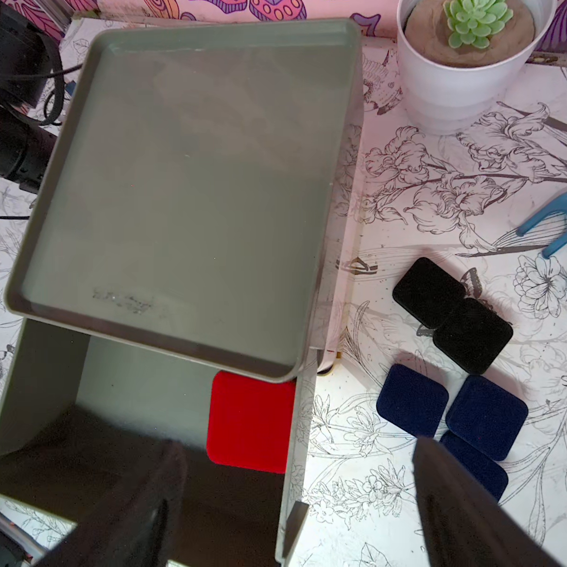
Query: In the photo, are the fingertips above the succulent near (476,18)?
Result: no
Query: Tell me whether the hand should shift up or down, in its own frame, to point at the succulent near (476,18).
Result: up
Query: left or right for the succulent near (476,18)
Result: right
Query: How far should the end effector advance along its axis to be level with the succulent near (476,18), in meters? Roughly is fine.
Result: 0.28 meters
